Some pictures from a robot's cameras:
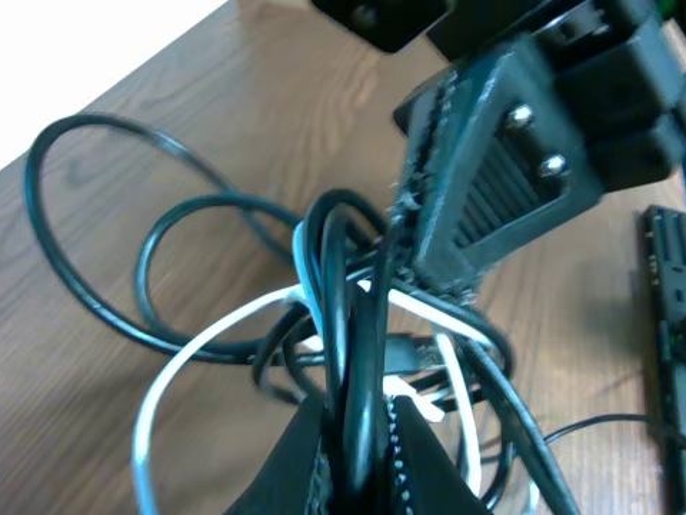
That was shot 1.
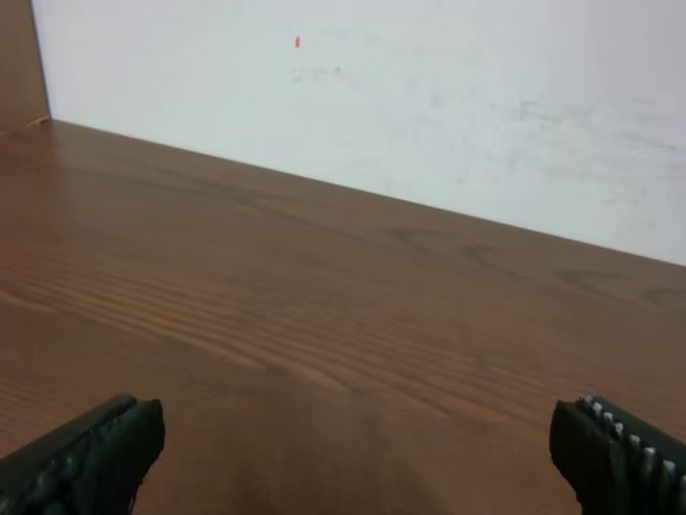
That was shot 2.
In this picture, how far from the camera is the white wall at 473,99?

0.543 m

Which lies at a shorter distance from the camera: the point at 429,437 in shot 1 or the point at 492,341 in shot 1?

the point at 429,437 in shot 1

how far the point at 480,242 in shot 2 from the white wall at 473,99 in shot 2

0.169 m

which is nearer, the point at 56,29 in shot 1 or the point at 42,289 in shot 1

the point at 42,289 in shot 1

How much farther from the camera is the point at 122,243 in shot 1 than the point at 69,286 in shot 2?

0.114 m

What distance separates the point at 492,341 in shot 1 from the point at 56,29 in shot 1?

0.653 m

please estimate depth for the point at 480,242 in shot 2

0.551 m

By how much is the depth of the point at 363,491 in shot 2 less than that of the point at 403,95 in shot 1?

0.438 m

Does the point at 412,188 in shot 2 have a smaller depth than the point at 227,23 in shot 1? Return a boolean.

true

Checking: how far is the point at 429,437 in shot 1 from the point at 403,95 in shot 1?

0.689 m

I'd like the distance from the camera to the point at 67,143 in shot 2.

0.612 m

